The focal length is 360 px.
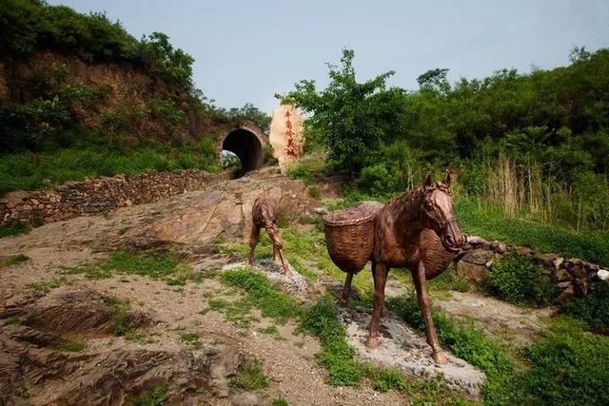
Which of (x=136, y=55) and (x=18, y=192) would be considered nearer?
(x=18, y=192)

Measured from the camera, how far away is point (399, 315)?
6227 mm

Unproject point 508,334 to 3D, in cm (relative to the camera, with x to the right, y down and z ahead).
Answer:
(348, 224, 614)

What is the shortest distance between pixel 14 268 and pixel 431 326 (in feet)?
27.6

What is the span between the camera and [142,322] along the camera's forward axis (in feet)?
18.2

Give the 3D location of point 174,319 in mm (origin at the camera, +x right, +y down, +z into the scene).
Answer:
(-2125, 1899, 5895)

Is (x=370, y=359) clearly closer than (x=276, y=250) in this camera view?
Yes

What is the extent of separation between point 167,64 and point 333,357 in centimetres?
1934

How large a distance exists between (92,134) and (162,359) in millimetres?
14825

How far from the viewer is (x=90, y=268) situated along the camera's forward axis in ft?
26.4

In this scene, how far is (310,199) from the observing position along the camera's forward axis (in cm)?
1365

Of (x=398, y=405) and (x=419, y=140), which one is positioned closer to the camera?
(x=398, y=405)

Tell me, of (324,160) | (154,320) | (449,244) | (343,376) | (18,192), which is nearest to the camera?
(449,244)

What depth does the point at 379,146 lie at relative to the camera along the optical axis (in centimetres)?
1351

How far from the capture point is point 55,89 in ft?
47.6

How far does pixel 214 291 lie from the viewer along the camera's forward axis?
7250mm

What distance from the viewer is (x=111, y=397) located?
141 inches

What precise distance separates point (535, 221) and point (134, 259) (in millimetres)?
10322

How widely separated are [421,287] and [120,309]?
467 cm

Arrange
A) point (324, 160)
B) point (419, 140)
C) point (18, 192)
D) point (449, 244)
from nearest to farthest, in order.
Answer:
1. point (449, 244)
2. point (18, 192)
3. point (419, 140)
4. point (324, 160)

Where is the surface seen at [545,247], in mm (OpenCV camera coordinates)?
(5187, 962, 7746)

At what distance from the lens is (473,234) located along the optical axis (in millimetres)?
9031

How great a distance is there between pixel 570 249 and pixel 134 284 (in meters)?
9.08
